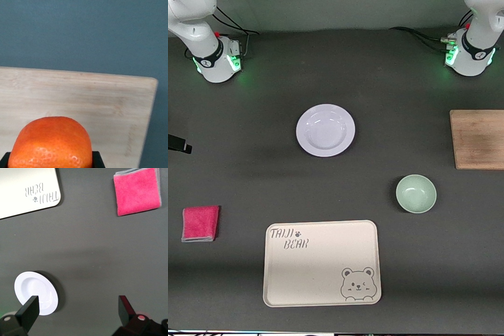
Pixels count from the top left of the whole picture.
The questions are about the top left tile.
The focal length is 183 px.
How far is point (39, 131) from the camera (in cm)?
13.6
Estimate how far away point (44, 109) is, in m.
0.326
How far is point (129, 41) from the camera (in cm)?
29.8
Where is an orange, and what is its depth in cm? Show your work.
Pixel: (50, 161)
Edges: (8, 163), (92, 163)
Apparent size = 92 − 8 = 84 px
True size ≈ 6.0 cm
Distance = focal length × true size / apparent size = 183 × 6.0 / 84 = 13.1 cm
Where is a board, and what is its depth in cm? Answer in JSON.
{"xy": [53, 106], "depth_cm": 32.3}
